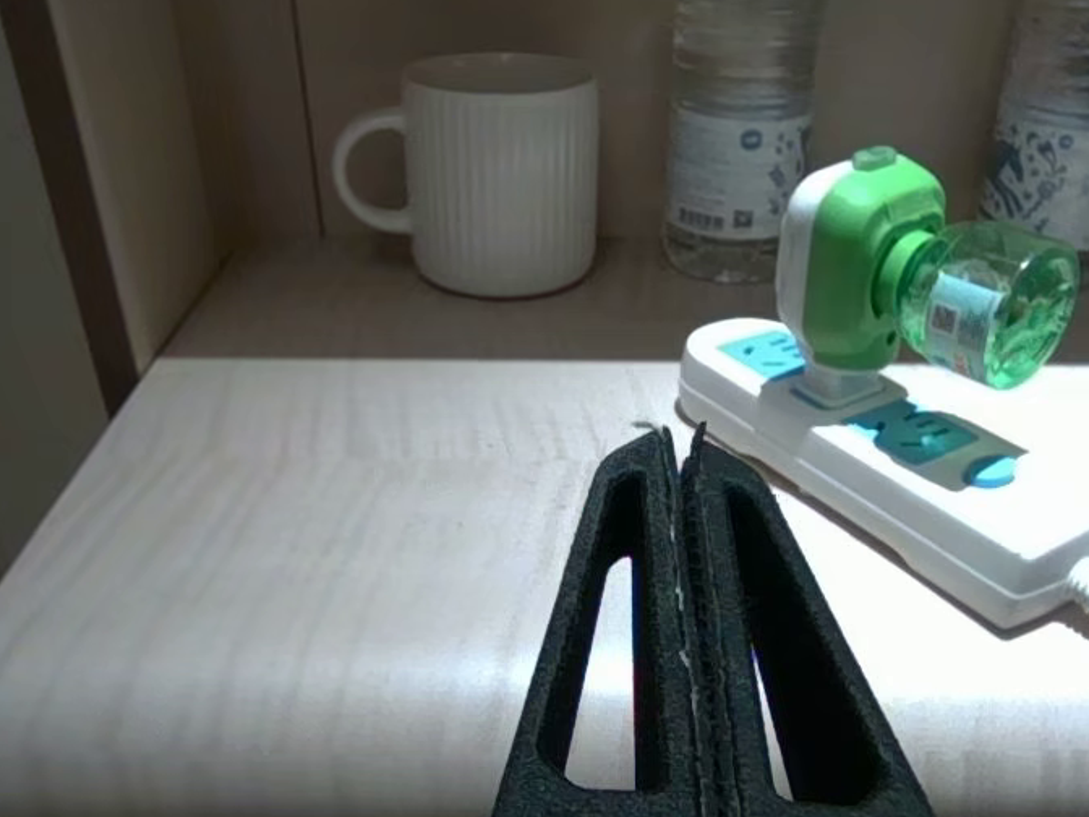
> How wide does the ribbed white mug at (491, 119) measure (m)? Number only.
0.125
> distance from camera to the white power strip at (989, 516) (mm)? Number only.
308
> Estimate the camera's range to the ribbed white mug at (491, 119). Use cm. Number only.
45.7
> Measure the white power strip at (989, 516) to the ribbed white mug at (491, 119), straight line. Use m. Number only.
0.277
